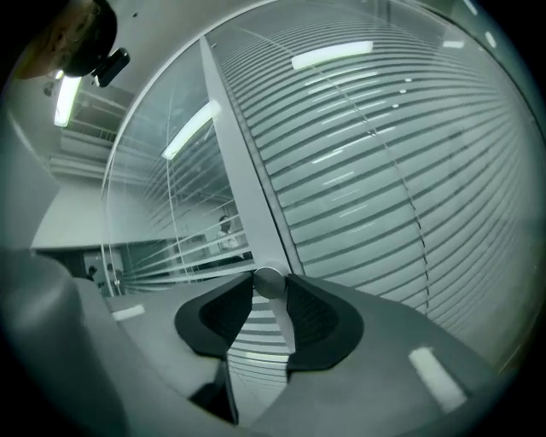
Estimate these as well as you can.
How far away does the surface at (380,218) sit from the point where this was shot (cm)? Leave out the unit. -> 10.5
Any small round knob in view? Yes or no? -> Yes
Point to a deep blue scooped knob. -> No deep blue scooped knob in this image
